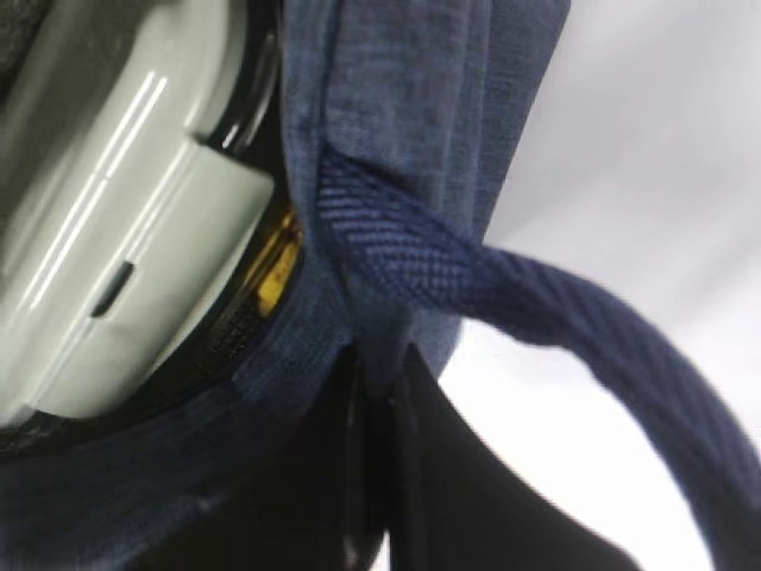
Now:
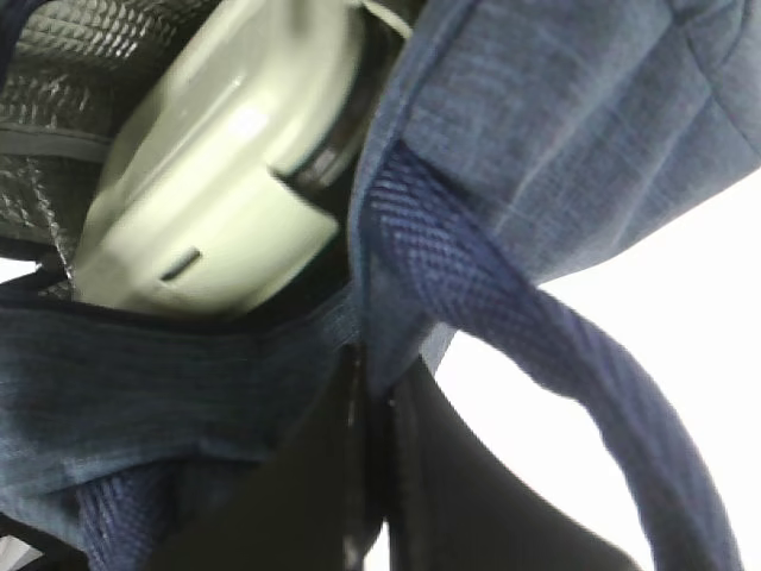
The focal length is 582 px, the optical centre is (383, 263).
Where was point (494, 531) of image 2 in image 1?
on the gripper
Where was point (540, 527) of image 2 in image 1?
on the gripper
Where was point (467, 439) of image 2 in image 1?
on the gripper
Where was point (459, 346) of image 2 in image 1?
hidden
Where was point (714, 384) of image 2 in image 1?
out of view
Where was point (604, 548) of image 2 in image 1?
on the gripper
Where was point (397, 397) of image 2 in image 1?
on the gripper
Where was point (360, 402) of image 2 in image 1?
on the gripper
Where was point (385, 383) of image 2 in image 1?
on the gripper
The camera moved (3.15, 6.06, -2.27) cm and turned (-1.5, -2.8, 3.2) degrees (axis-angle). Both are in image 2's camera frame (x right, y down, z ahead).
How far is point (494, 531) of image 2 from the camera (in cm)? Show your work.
Same point in image 1: it moves with the camera, so can't triangulate
Depth ≈ 6.2 cm
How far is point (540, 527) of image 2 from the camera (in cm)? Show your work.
Same point in image 1: it moves with the camera, so can't triangulate
Depth ≈ 6.2 cm
